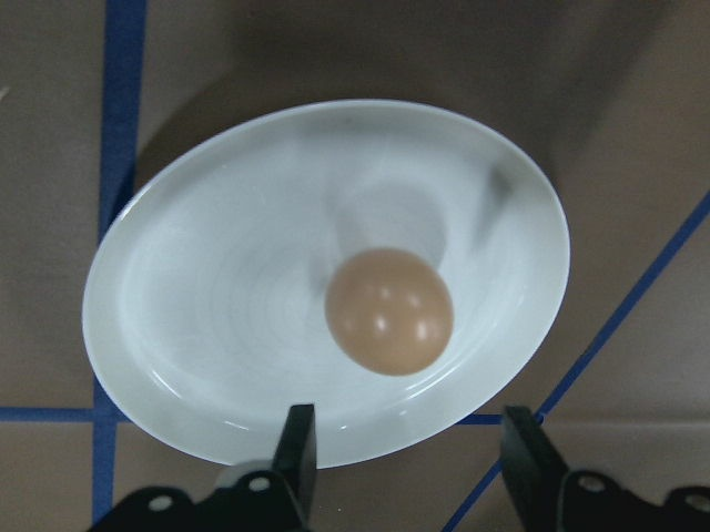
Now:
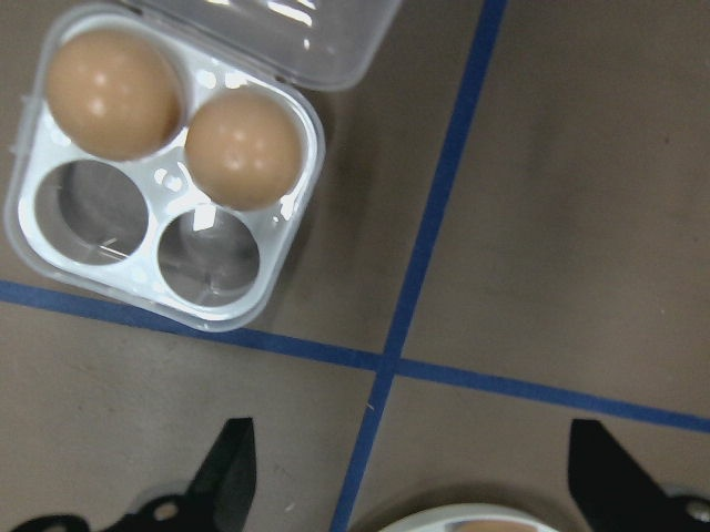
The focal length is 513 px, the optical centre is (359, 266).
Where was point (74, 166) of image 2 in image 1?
out of view
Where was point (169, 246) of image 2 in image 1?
out of view
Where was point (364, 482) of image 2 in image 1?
[153, 57]
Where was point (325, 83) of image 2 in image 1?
out of view
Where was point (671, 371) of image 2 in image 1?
out of view
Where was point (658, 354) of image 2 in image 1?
out of view
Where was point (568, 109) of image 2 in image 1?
out of view
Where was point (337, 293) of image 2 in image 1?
out of view
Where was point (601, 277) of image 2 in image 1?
out of view
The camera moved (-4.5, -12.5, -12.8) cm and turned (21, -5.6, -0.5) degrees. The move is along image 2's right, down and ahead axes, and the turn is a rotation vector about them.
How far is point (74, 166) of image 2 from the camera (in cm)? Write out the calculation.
Same point in image 1: out of view, so can't triangulate
Depth ~ 21.5 cm
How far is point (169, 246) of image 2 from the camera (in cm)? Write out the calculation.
Same point in image 1: out of view, so can't triangulate
Depth ~ 21.6 cm
